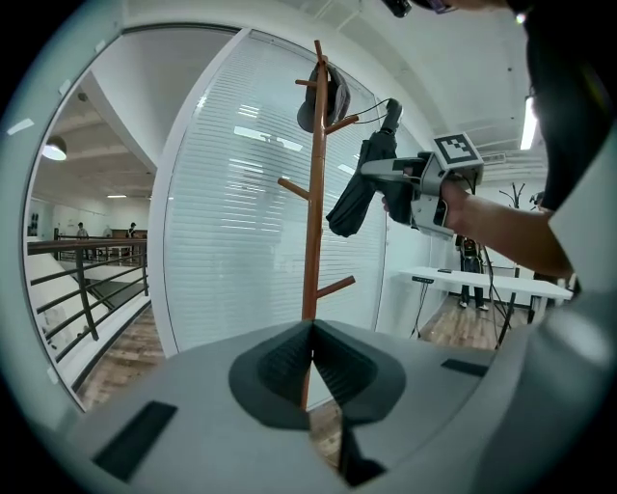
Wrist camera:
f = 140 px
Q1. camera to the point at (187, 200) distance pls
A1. 35.8 centimetres

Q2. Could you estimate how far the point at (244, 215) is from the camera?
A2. 45.3 centimetres

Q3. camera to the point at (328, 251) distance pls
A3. 63.0 centimetres

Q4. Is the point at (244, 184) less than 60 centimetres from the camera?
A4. yes

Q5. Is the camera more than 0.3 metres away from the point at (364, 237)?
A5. yes

